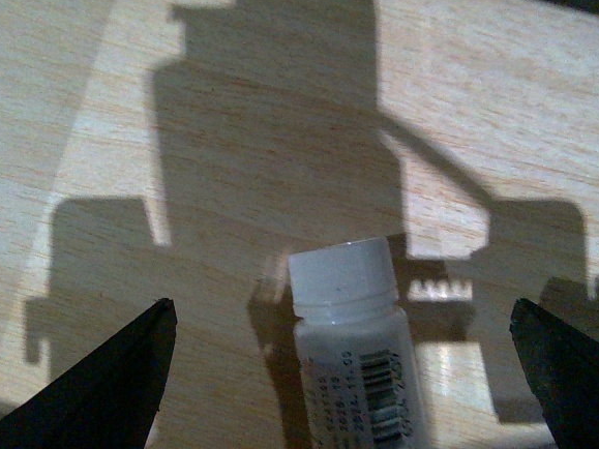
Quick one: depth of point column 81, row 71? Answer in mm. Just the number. 130
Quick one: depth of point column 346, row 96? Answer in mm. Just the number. 124
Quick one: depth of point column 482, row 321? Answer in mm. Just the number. 117
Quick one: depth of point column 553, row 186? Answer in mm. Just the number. 118
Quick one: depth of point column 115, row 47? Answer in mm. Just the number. 130
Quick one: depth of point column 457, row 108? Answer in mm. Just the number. 121
